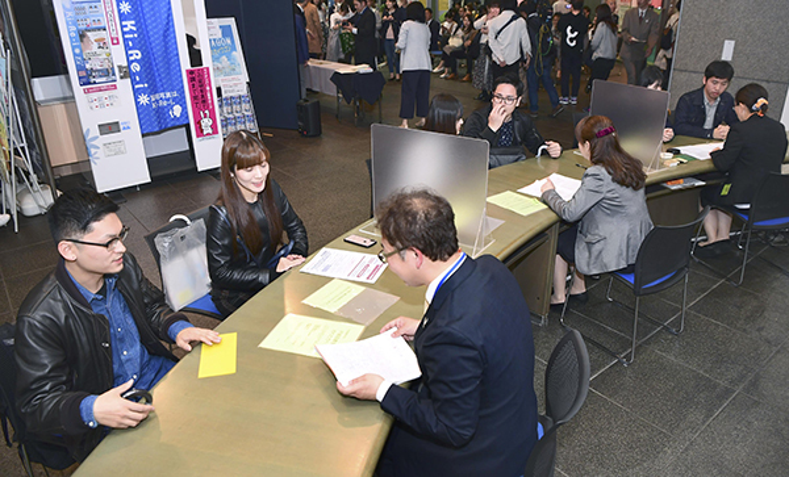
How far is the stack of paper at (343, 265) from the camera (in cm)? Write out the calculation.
Edges: (306, 259), (384, 270)
Physical size ≈ 35.4 cm
Size in pixels = sqrt((384 - 306)^2 + (270 - 259)^2) = 79 px
Focal length ≈ 560 px
Depth = focal length * physical size / size in pixels = 560 * 35.4 / 79 = 250.9 cm
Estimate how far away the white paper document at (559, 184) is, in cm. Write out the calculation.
Edges: (518, 189), (573, 195)
Physical size ≈ 34.0 cm
Size in pixels = sqrt((573 - 518)^2 + (195 - 189)^2) = 55 px
Depth = focal length * physical size / size in pixels = 560 * 34.0 / 55 = 346.2 cm
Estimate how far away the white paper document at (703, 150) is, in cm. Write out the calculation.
Edges: (677, 148), (723, 143)
Physical size ≈ 33.8 cm
Size in pixels = sqrt((723 - 677)^2 + (148 - 143)^2) = 46 px
Depth = focal length * physical size / size in pixels = 560 * 33.8 / 46 = 411.5 cm
